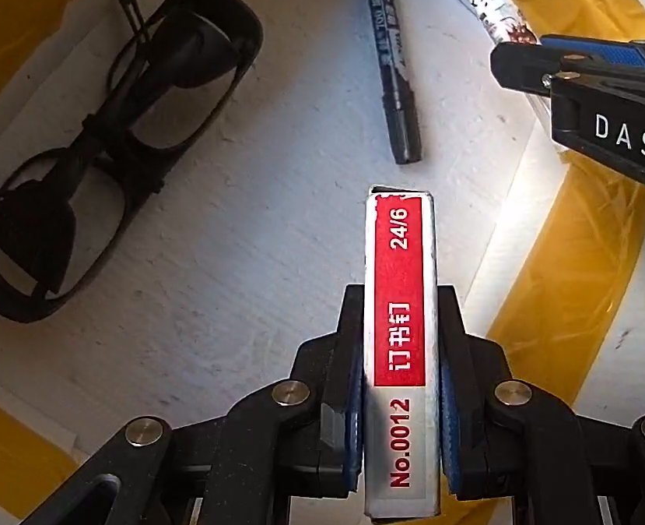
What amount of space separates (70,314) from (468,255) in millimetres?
185

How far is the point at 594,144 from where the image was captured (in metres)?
0.096

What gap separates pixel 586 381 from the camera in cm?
14.6

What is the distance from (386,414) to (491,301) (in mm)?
148

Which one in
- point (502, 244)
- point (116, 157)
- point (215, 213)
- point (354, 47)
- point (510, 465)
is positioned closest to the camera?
point (510, 465)

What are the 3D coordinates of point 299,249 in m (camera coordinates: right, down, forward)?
(-0.010, -0.005, 0.202)

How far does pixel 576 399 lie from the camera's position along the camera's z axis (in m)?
0.146

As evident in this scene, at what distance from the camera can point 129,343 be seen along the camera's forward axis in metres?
0.173

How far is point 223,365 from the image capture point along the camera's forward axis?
18.6 cm

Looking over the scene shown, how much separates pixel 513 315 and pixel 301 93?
0.449 ft

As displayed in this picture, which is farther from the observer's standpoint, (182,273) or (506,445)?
(182,273)

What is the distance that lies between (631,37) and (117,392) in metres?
0.298

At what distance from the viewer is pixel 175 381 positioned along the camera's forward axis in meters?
0.179

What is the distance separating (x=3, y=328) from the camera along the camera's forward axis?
152mm

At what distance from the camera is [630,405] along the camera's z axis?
12.5 centimetres

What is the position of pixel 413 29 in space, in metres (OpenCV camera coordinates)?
(0.047, -0.123, 0.231)

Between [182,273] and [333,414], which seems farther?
[182,273]

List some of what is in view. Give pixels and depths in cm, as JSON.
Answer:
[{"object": "lighter", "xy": [500, 15], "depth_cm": 16.5}, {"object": "black marker", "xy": [391, 58], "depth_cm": 21.1}]
